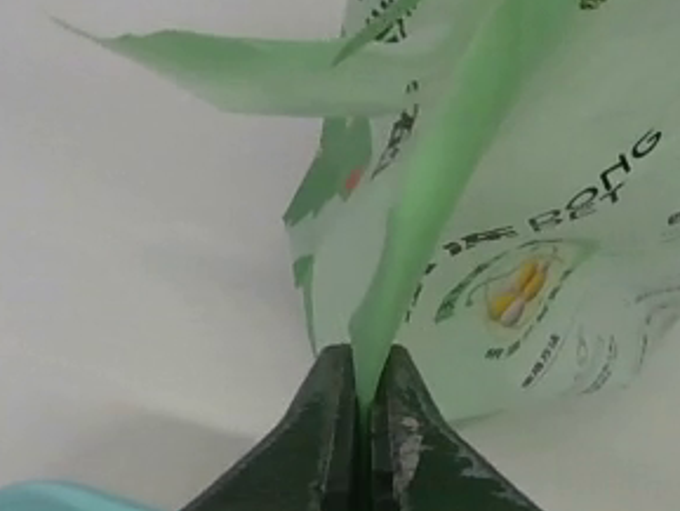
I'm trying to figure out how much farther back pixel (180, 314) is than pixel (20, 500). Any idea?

9.5 centimetres.

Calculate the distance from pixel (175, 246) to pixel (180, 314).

3.7 centimetres.

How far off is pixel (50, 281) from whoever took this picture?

52.6 centimetres.

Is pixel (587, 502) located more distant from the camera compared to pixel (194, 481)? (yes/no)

No.

